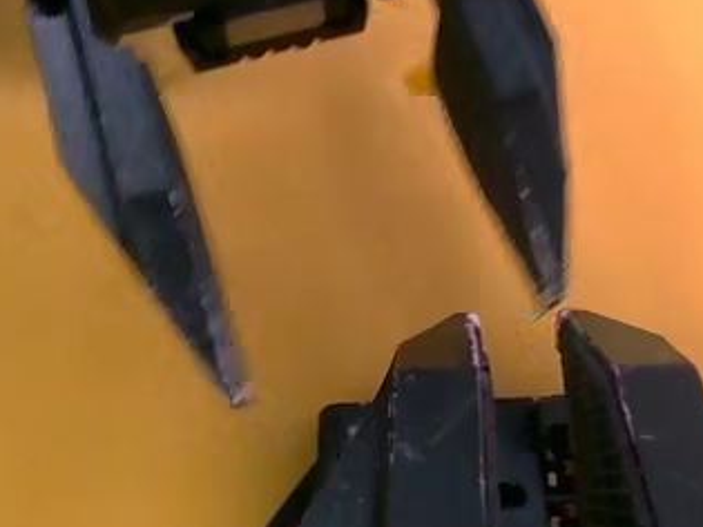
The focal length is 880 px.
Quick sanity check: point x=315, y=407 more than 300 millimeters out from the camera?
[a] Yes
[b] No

b

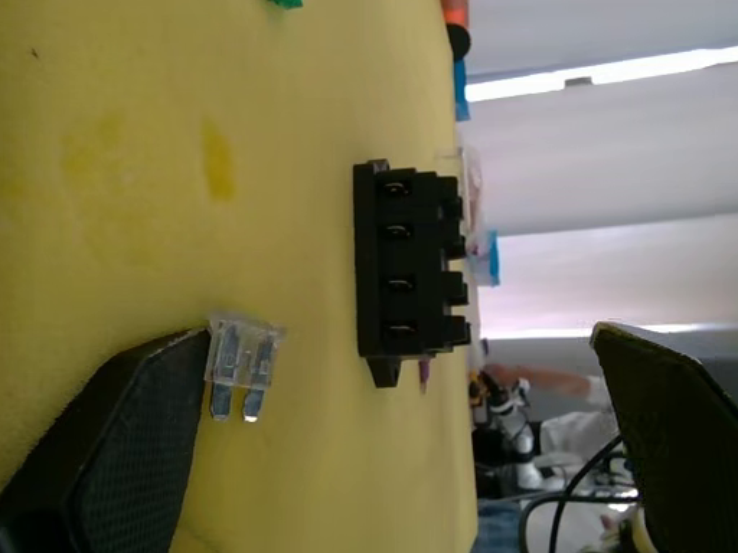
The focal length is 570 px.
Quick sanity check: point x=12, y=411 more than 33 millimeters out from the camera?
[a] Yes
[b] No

a

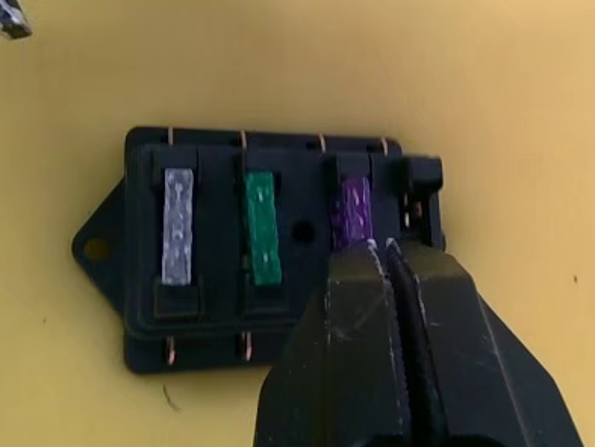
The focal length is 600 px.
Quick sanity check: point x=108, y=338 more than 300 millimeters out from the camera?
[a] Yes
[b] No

b

